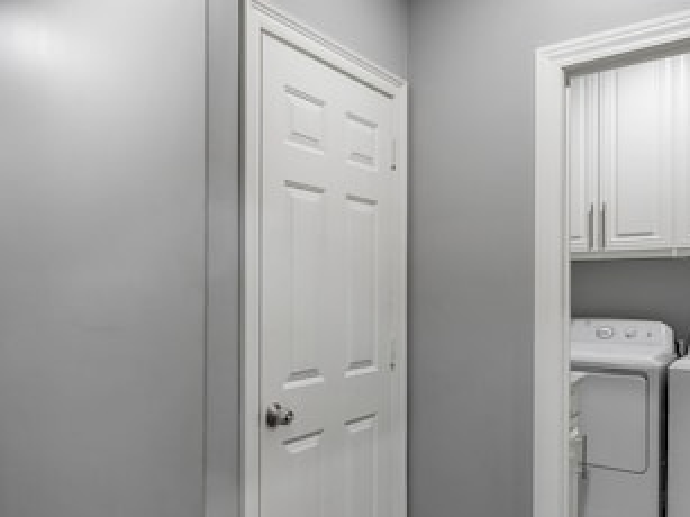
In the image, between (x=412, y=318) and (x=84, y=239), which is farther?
(x=412, y=318)

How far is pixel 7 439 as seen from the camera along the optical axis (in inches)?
82.7

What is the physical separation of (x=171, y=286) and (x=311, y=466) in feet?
2.54

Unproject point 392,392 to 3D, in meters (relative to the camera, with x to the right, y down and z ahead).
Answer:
(0.16, 0.53, 2.39)

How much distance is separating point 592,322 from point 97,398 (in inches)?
117

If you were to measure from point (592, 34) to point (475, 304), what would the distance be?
97 centimetres

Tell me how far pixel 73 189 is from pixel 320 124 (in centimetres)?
85

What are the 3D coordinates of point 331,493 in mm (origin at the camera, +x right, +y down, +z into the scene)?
(-58, 805, 2031)

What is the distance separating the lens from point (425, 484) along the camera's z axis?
7.96ft

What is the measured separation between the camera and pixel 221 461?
1.58 m

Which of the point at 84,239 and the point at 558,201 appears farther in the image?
the point at 558,201

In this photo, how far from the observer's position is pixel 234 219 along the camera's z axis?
1.67 metres

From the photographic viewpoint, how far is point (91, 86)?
1869mm

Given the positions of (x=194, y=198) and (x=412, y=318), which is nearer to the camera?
(x=194, y=198)

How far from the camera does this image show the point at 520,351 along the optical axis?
2.27m

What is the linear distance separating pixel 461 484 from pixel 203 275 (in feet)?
4.59

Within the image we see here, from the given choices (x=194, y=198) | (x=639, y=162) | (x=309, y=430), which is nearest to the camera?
(x=194, y=198)

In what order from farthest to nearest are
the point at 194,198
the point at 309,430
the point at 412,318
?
the point at 412,318 → the point at 309,430 → the point at 194,198

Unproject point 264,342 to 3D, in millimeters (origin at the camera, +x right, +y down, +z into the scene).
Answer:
(-249, 251, 1751)

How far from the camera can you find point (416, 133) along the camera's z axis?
2538 millimetres

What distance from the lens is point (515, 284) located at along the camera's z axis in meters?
2.30

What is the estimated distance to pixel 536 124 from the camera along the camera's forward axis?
7.52ft

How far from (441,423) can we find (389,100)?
1.27m
